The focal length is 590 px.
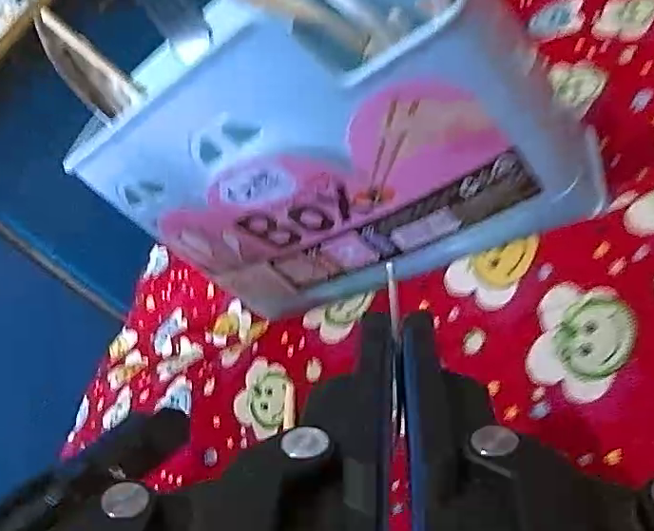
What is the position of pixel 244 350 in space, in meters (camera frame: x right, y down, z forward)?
(-0.042, 0.043, 0.290)

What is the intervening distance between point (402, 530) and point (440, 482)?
4.85 inches

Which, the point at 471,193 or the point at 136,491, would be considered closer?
the point at 136,491

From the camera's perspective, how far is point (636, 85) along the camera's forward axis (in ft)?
0.739

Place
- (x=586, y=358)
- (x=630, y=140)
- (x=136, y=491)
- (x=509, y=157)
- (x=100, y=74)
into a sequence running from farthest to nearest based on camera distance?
(x=100, y=74) → (x=630, y=140) → (x=509, y=157) → (x=586, y=358) → (x=136, y=491)

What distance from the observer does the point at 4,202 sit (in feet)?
2.024

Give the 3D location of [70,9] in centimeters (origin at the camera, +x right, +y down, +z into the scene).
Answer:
(-33.8, -31.2, 64.5)

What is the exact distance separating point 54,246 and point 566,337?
25.06 inches

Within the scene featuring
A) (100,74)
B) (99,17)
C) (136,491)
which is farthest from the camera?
(99,17)

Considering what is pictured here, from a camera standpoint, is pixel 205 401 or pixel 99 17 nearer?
pixel 205 401

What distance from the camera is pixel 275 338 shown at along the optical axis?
0.911ft

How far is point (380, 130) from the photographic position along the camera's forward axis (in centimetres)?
18.6

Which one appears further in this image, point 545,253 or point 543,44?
point 543,44

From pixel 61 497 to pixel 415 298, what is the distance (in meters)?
0.153

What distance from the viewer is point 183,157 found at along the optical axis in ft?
0.699

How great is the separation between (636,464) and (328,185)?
5.43 inches

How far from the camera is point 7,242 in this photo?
62.8cm

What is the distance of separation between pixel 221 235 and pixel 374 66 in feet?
0.366

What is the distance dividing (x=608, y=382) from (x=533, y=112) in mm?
91

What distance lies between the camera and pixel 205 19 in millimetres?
235

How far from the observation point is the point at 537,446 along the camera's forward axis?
0.078m

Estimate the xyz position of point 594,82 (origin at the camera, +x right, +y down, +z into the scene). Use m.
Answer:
(0.126, -0.085, 0.245)

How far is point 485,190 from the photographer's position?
0.201 metres
